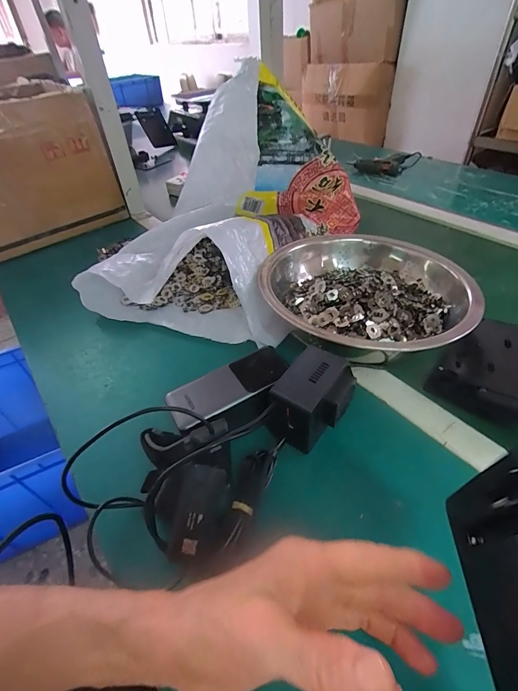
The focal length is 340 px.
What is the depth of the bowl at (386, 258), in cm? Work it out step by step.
Edges: (258, 275), (484, 311)
Real span ≈ 30.7 cm
Apparent span = √((484 − 258)² + (311 − 275)²) = 229 px
Distance from the camera = focal length × real span ÷ apparent span = 340 × 30.7 ÷ 229 = 45.6 cm
